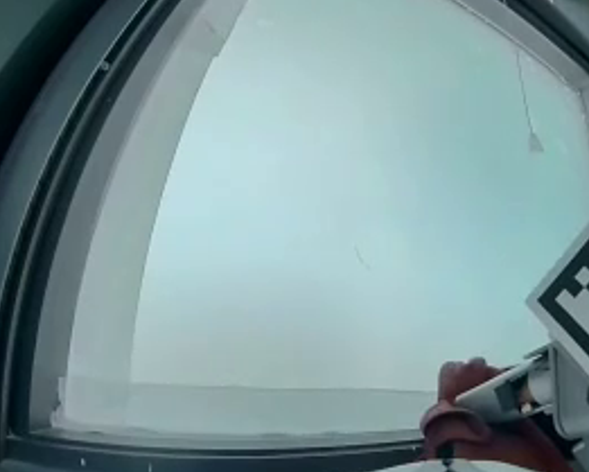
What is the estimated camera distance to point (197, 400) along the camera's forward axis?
250 millimetres

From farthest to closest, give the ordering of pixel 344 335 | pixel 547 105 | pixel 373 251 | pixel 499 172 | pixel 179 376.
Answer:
pixel 547 105, pixel 499 172, pixel 373 251, pixel 344 335, pixel 179 376

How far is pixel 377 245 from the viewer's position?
0.34m

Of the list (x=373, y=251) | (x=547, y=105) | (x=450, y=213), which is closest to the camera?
(x=373, y=251)

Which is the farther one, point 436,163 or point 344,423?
point 436,163

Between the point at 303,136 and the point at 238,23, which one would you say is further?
the point at 238,23

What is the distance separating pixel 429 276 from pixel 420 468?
27.9cm

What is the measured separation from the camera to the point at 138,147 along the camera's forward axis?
1.059 ft

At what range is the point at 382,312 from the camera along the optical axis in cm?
31.0

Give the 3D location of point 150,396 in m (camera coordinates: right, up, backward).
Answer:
(-0.112, -0.110, -0.245)

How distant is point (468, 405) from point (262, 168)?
0.925ft

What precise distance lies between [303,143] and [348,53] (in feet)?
0.61

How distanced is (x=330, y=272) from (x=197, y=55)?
0.914 feet

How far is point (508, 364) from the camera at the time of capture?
0.31m

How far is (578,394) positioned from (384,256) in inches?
8.85

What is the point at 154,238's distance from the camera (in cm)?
29.7

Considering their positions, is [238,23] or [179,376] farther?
[238,23]

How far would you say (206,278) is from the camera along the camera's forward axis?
11.51 inches

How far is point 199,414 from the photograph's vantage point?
245 millimetres

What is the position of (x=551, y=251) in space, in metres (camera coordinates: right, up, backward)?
(0.376, -0.011, -0.412)

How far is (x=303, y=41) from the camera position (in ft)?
1.46

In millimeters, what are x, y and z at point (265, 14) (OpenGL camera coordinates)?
(-55, 289, -448)

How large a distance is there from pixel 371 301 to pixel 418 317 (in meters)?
0.05
